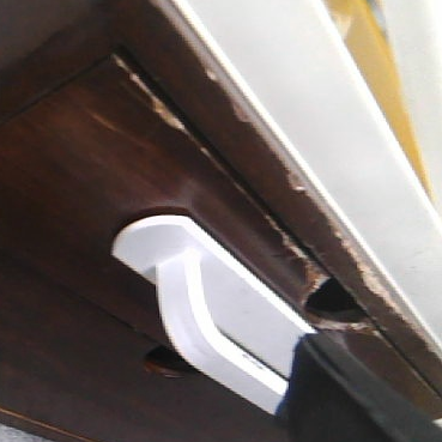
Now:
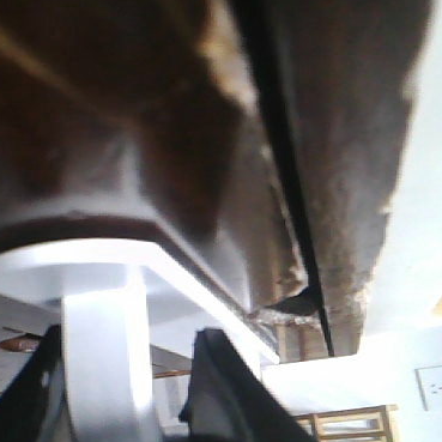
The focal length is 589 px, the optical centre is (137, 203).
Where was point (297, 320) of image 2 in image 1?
[354, 325]
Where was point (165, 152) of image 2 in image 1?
[166, 155]
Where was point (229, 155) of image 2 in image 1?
[192, 153]
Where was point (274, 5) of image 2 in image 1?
[169, 90]
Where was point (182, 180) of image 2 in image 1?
[180, 170]
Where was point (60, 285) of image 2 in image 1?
[150, 248]
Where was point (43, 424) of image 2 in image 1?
on the gripper
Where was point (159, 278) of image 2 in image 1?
[198, 240]
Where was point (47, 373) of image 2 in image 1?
on the gripper
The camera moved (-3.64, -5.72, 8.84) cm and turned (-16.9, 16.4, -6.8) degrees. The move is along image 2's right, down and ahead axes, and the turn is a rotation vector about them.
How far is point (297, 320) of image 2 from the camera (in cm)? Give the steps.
Same point in image 1: (354, 325)
Lens distortion: small
With the camera's turn undone = (354, 325) rotated by (16.9, -16.4, 6.8) degrees = (169, 160)
Parallax in y = 160 - 320 = -160 px
Pixels from centre = 160 - 203 = -43 px
Depth = (focal length * move down - pixels from centre * move ahead) / parallax = (589 * (-5.72) - (-43) * 8.84) / (-160) = (-3369.08 - (-380.12)) / (-160) = -2988.96 / (-160) = 18.7 cm
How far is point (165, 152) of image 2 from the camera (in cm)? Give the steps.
Same point in image 1: (166, 155)
Lens distortion: small
With the camera's turn undone = (166, 155) rotated by (16.9, -16.4, 6.8) degrees = (7, -41)
Parallax in y = -41 - 152 = -193 px
Pixels from centre = -41 - 203 = -244 px
Depth = (focal length * move down - pixels from centre * move ahead) / parallax = (589 * (-5.72) - (-244) * 8.84) / (-193) = (-3369.08 - (-2156.96)) / (-193) = -1212.12 / (-193) = 6.3 cm
